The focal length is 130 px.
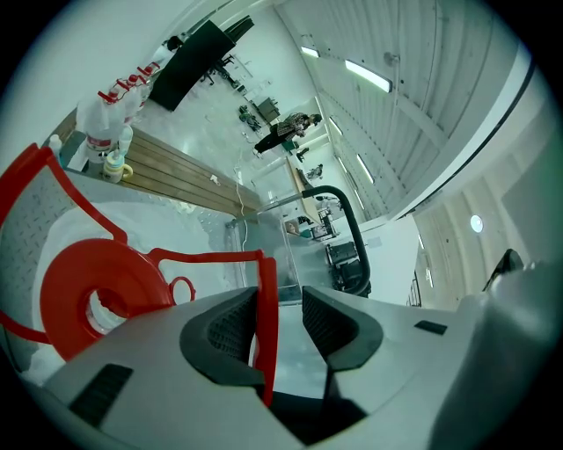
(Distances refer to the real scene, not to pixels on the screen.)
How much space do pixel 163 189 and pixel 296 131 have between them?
8.100 feet

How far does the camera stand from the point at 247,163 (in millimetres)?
2228

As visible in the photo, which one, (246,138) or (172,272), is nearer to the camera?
(172,272)

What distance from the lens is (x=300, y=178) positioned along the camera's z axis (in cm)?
209.5

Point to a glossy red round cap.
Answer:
(97, 293)

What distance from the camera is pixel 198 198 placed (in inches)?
37.87

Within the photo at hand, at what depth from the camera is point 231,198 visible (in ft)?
4.582

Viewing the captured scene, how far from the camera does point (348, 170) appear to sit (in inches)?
181.68

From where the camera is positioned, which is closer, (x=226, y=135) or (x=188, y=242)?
(x=188, y=242)

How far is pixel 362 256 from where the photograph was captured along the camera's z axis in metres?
0.501

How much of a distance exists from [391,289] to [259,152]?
4.924 metres

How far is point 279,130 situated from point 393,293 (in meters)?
4.958

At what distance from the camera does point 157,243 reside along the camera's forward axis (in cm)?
39.2

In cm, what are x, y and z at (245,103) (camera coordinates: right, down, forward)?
(-113.4, -403.9, 344.3)

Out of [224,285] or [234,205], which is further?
[234,205]

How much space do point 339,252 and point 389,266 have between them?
5.097 feet

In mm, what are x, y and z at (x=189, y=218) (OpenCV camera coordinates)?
(-423, -27, 552)

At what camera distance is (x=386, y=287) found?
9.499 ft
